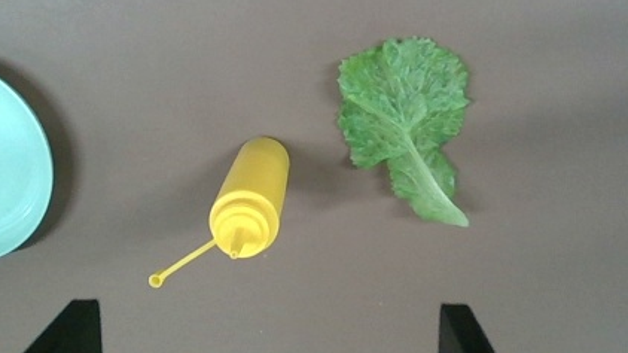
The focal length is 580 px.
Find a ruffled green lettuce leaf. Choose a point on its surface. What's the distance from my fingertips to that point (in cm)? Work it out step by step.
Where the fingertips would meet: pixel (275, 316), depth: about 16.4 cm
Ruffled green lettuce leaf: pixel (407, 119), depth: about 48.9 cm
Ahead = object depth - fingertip depth = 48.9 - 16.4 = 32.5 cm
Right of the fingertips: about 9.0 cm
Down from the fingertips: about -4.8 cm
Total distance = sqrt(ahead^2 + right^2 + down^2) = sqrt(32.5^2 + 9.0^2 + (-4.8)^2) = 34.1 cm
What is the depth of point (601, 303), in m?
0.545
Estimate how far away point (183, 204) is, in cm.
53.9
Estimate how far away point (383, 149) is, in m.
0.502
